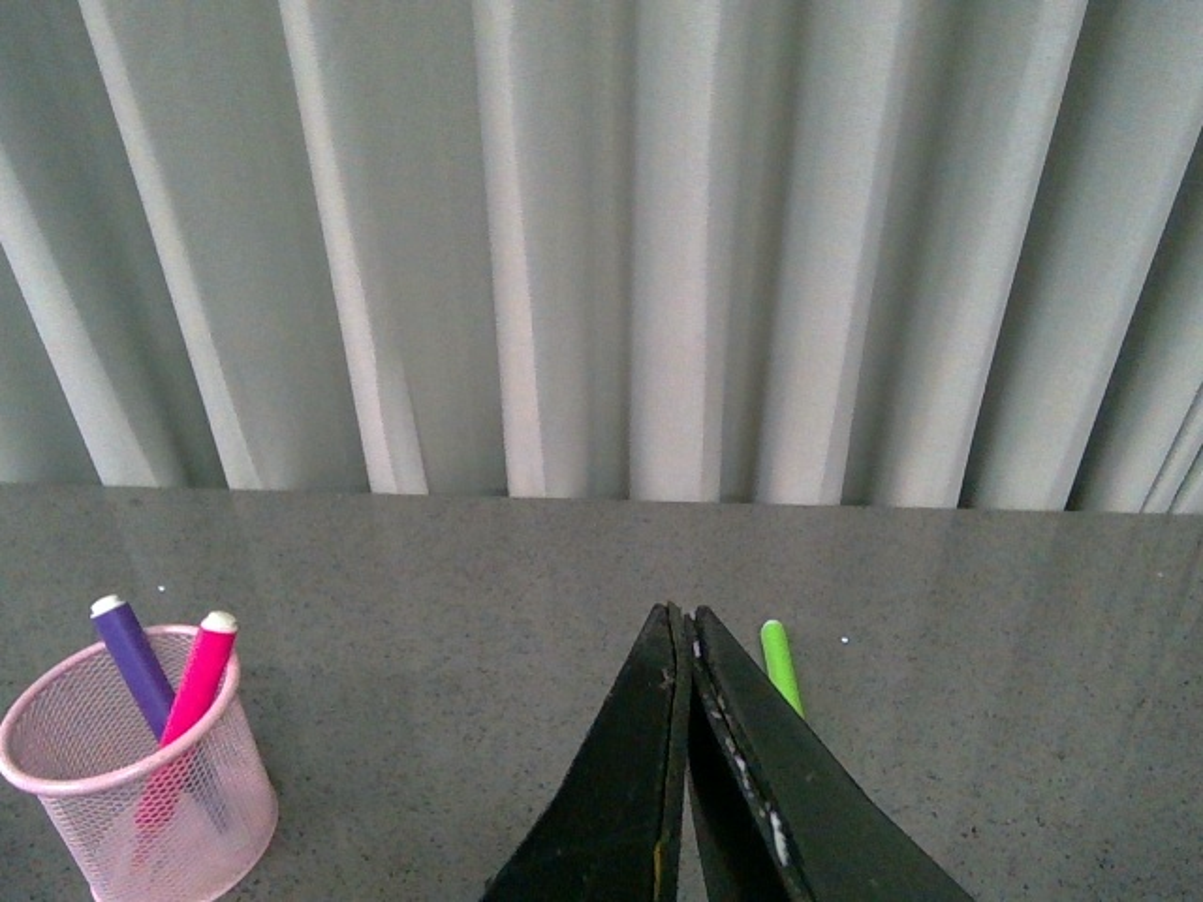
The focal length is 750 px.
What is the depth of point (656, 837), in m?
0.06
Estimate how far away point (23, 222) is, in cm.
53.9
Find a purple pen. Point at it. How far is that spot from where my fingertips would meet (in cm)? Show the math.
Where the fingertips would meet: pixel (661, 628), depth: about 10.0 cm
Purple pen: pixel (119, 628), depth: about 32.9 cm
Ahead = object depth - fingertip depth = 32.9 - 10.0 = 22.9 cm
Right of the fingertips: about -22.2 cm
Down from the fingertips: about 5.2 cm
Total distance = sqrt(ahead^2 + right^2 + down^2) = sqrt(22.9^2 + (-22.2)^2 + 5.2^2) = 32.3 cm
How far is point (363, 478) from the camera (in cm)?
70.6
